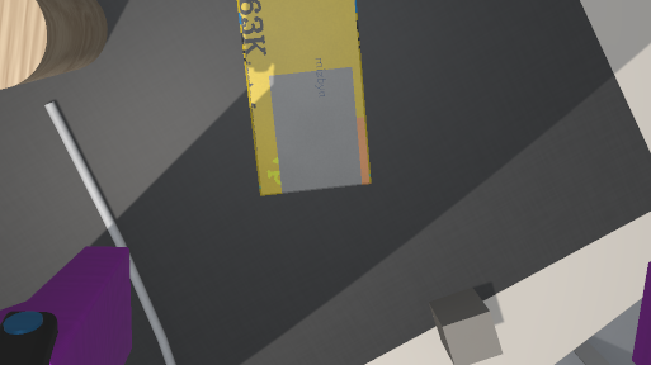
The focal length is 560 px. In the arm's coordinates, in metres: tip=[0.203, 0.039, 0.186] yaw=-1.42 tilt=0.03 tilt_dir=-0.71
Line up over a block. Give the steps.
Block: pixel (466, 327)
Going straight down, the gripper lands at: (326, 155)
Error right in the picture ≈ 0.088 m
Error up in the picture ≈ -0.112 m
Picture right, in the arm's axes = (cos(yaw), sin(yaw)) = (cos(-1.42), sin(-1.42)) = (0.150, -0.989)
Picture up, in the arm's axes = (-sin(yaw), cos(yaw)) = (0.989, 0.150)
Move = error right × picture right + error up × picture up = 0.088 × (0.150, -0.989) + (-0.112) × (0.989, 0.150) = (-0.098, -0.104) m
New position = tip + move = (0.203, 0.039) + (-0.098, -0.104) = (0.105, -0.065) m
Length of the move = √((-0.098)² + (-0.104)²) = 0.143 m
Lined up before moving (within 0.02 m)? 0.143 ≥ 0.02, so no
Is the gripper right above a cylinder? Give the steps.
Cylinder: pixel (13, 28)
Going straight down, the gripper lands at: (326, 155)
Error right in the picture ≈ -0.124 m
Error up in the picture ≈ 0.044 m
Picture right, in the arm's axes = (cos(yaw), sin(yaw)) = (cos(-1.42), sin(-1.42)) = (0.150, -0.989)
Picture up, in the arm's axes = (-sin(yaw), cos(yaw)) = (0.989, 0.150)
Move = error right × picture right + error up × picture up = -0.124 × (0.150, -0.989) + 0.044 × (0.989, 0.150) = (0.025, 0.129) m
New position = tip + move = (0.203, 0.039) + (0.025, 0.129) = (0.228, 0.168) m
Length of the move = √(0.025² + 0.129²) = 0.131 m
Lined up (within 0.02 m)? 0.131 ≥ 0.02, so no
